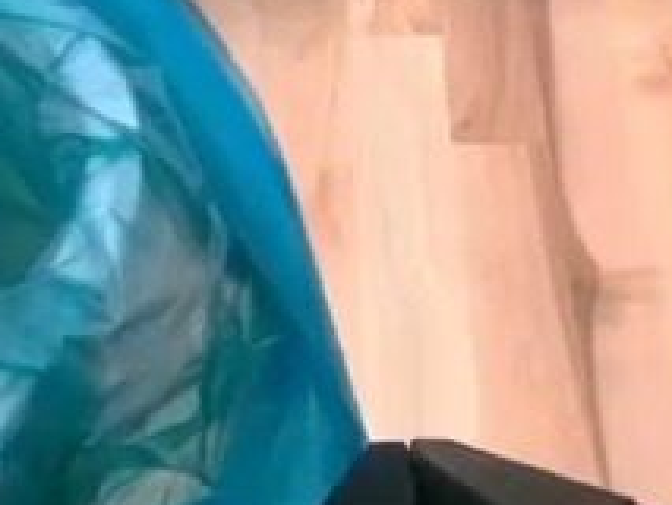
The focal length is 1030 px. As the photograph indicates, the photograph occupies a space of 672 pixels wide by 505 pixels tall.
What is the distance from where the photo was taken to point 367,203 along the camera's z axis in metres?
0.450

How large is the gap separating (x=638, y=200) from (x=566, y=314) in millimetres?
70

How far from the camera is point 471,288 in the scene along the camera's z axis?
43.0cm

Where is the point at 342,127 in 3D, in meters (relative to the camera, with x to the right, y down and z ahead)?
(0.002, -0.056, 0.472)

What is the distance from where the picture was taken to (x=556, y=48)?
50.4cm

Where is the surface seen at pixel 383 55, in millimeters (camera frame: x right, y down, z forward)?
(22, -94, 496)

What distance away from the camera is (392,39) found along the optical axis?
503mm

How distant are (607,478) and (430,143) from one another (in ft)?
0.555

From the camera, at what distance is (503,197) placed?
0.456 m

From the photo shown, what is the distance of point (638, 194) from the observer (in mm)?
460

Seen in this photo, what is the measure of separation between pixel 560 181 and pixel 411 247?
7.7 cm

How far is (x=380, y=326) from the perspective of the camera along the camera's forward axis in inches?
16.48

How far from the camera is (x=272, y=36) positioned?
0.499 meters

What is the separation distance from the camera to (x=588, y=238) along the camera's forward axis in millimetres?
446

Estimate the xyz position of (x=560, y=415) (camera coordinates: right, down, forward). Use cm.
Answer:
(8.7, 6.4, 40.1)
